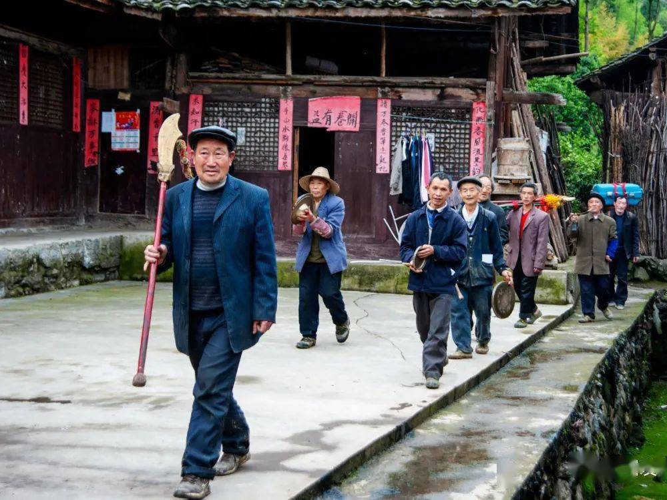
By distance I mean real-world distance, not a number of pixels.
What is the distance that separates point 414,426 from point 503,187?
833 cm

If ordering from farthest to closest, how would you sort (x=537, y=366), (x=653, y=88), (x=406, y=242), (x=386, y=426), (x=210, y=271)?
(x=653, y=88), (x=537, y=366), (x=406, y=242), (x=386, y=426), (x=210, y=271)

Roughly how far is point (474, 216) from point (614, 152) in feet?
29.6

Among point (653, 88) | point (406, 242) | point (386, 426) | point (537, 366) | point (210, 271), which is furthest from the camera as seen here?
point (653, 88)

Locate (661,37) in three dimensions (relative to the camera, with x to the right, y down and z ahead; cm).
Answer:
(665, -431, 1759)

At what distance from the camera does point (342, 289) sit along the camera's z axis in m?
13.3

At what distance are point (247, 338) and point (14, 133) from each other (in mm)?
9904

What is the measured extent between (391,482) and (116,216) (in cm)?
1104

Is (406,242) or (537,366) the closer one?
(406,242)

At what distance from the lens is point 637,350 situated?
12.1 metres

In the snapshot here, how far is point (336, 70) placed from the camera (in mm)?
15523

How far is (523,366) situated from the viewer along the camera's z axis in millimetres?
8326

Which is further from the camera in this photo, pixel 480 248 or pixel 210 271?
pixel 480 248

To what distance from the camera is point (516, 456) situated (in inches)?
205

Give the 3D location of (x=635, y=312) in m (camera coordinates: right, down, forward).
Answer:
(4.27, 0.88, 12.27)

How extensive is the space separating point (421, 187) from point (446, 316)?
6699 millimetres

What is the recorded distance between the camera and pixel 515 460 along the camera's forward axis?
5135 mm

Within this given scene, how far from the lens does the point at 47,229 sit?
13.7 m

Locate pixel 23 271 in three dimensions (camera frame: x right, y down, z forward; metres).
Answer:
(-3.92, 0.27, 11.02)

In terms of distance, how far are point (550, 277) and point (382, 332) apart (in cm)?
395

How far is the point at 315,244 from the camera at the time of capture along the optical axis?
8.32 metres

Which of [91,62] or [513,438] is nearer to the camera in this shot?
[513,438]

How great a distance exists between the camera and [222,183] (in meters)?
4.38
